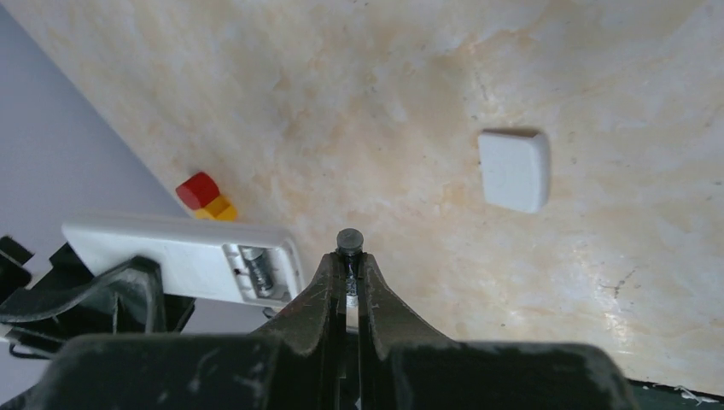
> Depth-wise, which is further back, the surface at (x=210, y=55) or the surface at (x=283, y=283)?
the surface at (x=210, y=55)
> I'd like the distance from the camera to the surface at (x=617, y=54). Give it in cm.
14.8 cm
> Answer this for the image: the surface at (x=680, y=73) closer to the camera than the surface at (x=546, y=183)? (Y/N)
Y
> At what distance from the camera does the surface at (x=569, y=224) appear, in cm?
21.2 cm
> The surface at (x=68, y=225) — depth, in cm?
19.5 cm
